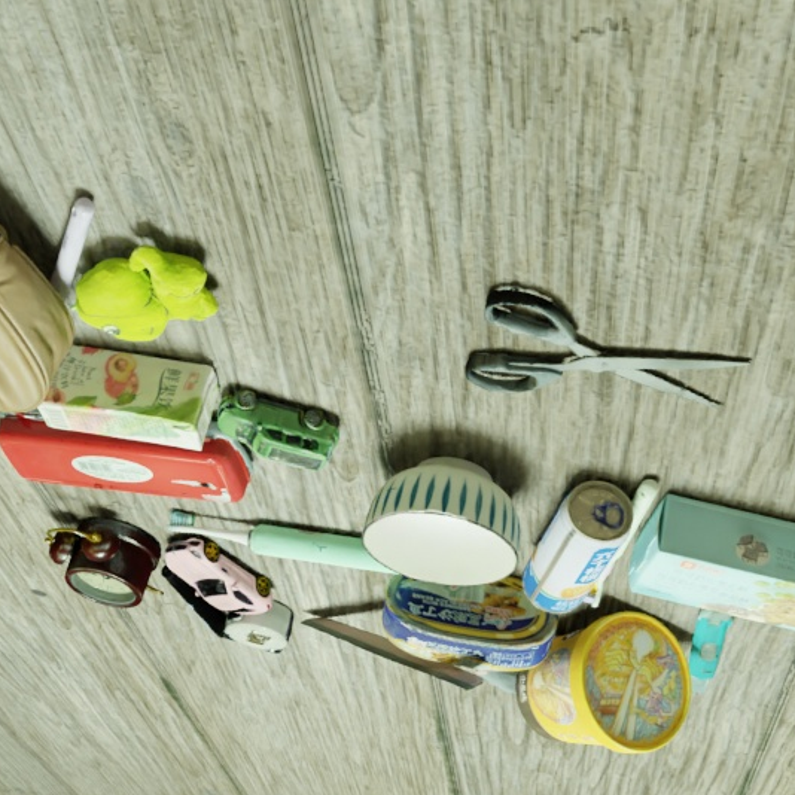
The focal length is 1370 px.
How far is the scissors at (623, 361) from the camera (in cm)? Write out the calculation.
Edge pixels: (492, 286), (749, 363)
Physical span parallel to the image plane ≈ 16.6 cm
Span in pixels = √((749 - 492)² + (363 - 286)²) = 268 px
Depth = focal length · physical span / span in pixels = 1370 · 16.6 / 268 = 84.9 cm
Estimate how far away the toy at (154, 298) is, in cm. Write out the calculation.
Edge pixels: (72, 303), (218, 303)
Physical span parallel to the image plane ≈ 9.4 cm
Span in pixels = 218 - 72 = 146 px
Depth = focal length · physical span / span in pixels = 1370 · 9.4 / 146 = 88.2 cm
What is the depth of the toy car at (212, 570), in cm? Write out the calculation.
Edge pixels: (167, 540), (269, 609)
Physical span parallel to the image plane ≈ 11.5 cm
Span in pixels = √((269 - 167)² + (609 - 540)²) = 123 px
Depth = focal length · physical span / span in pixels = 1370 · 11.5 / 123 = 128.1 cm
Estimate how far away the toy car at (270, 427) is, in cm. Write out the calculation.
Edge pixels: (216, 413), (336, 446)
Physical span parallel to the image plane ≈ 9.0 cm
Span in pixels = √((336 - 216)² + (446 - 413)²) = 124 px
Depth = focal length · physical span / span in pixels = 1370 · 9.0 / 124 = 99.4 cm
